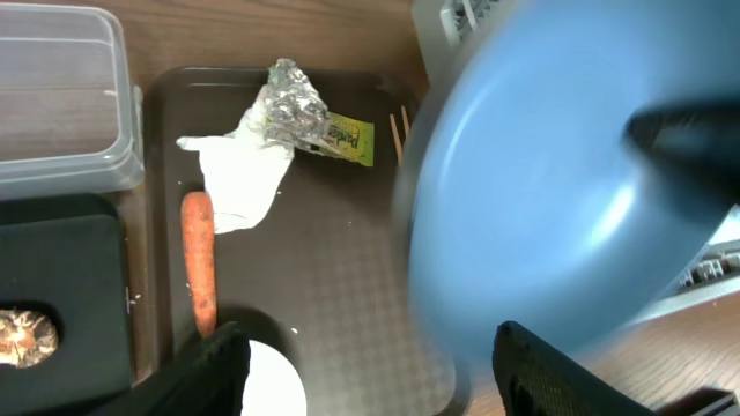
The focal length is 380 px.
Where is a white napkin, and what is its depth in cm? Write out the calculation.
Location: (245, 162)
Edge pixels: (204, 184), (284, 144)
Size in the image = sqrt((284 - 204)^2 + (184 - 144)^2) = 89 px
Actual size: about 8.8 cm
Distance = focal length * actual size / size in the image = 380 * 8.8 / 89 = 37.6 cm
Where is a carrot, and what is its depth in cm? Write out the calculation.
Location: (197, 213)
Edge pixels: (196, 192), (200, 334)
Size in the image = sqrt((200 - 196)^2 + (334 - 192)^2) = 142 px
Actual size: about 13.0 cm
Distance = focal length * actual size / size in the image = 380 * 13.0 / 142 = 34.8 cm
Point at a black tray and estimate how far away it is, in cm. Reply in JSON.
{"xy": [312, 277], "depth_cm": 38.6}
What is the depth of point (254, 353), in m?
0.312
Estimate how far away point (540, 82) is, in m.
0.188
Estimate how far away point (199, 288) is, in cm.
33.7
